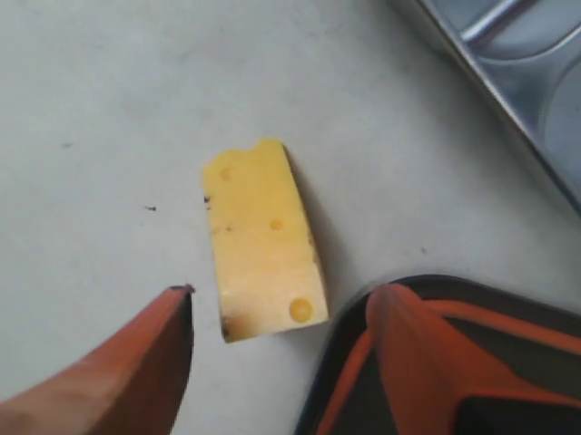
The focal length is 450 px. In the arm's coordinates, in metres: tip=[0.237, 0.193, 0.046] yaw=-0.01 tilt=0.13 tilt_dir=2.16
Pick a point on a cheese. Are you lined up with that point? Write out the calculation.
Cheese: at (269, 275)
Going straight down, the gripper lands at: (291, 279)
Error right in the image ~ -0.007 m
Error up in the image ~ 0.000 m
Image right, in the arm's axes = (cos(yaw), sin(yaw)) = (cos(-0.01), sin(-0.01)) = (1.000, -0.010)
Image up, in the arm's axes = (-sin(yaw), cos(yaw)) = (0.010, 1.000)
Move = error right * image right + error up * image up = -0.007 * (1.000, -0.010) + 0.000 * (0.010, 1.000) = (-0.007, 0.000) m
Goal = tip + move = (0.237, 0.193) + (-0.007, 0.000) = (0.230, 0.193) m
Distance to move = sqrt((-0.007)**2 + 0.000**2) = 0.007 m
Lined up (within 0.02 m)? 0.007 < 0.02, so yes
